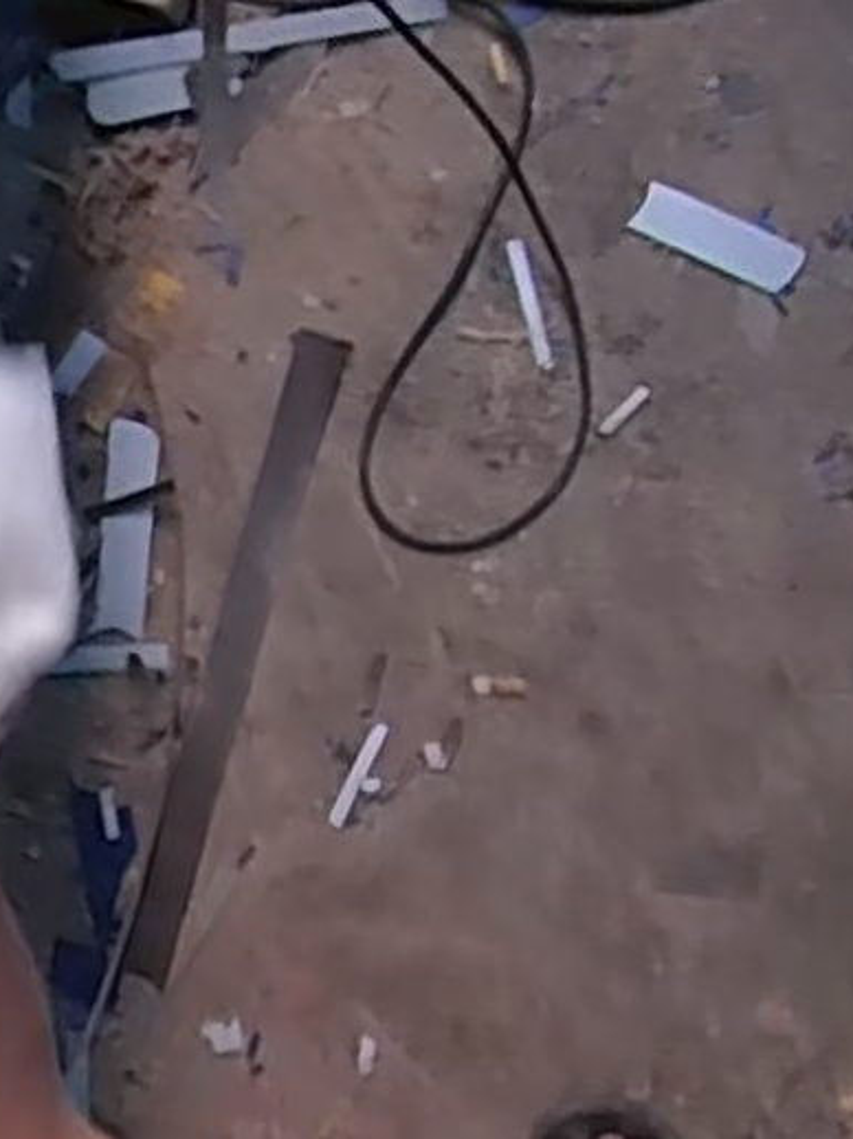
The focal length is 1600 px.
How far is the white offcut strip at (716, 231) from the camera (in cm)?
107.4
